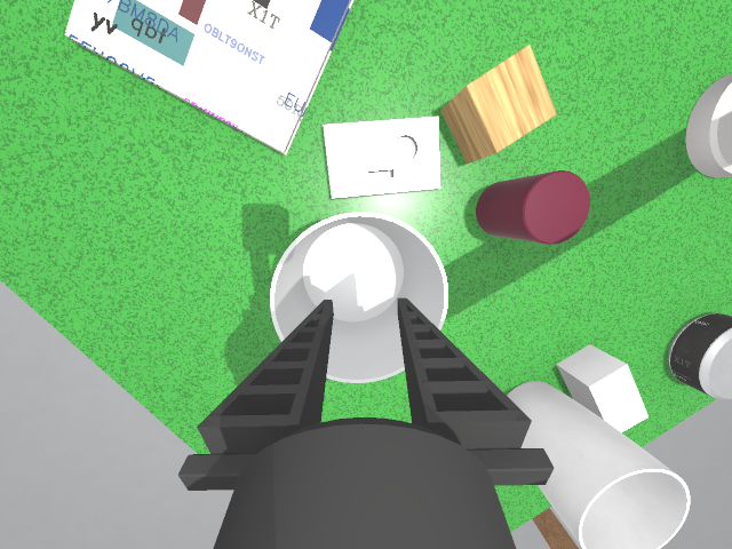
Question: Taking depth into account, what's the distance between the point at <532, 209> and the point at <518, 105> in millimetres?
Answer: 72 mm

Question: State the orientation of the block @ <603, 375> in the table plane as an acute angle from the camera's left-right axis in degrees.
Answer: 58°

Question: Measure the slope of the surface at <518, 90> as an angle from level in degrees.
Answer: 0°

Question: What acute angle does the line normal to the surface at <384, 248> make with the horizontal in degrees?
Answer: 90°

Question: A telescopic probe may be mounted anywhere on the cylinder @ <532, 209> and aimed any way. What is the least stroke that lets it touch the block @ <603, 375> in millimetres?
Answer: 154 mm

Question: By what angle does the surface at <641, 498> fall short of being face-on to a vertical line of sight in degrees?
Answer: 89°

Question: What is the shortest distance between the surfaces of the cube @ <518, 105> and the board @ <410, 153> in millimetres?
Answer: 7 mm

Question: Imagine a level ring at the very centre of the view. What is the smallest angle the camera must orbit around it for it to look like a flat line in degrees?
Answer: 76°

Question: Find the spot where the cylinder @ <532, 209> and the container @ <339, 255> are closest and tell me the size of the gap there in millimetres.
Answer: 68 mm

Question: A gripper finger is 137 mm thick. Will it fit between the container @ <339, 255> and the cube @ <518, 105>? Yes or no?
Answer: No

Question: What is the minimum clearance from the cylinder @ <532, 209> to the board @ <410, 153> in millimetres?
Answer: 39 mm

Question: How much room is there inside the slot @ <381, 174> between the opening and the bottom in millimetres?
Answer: 9 mm

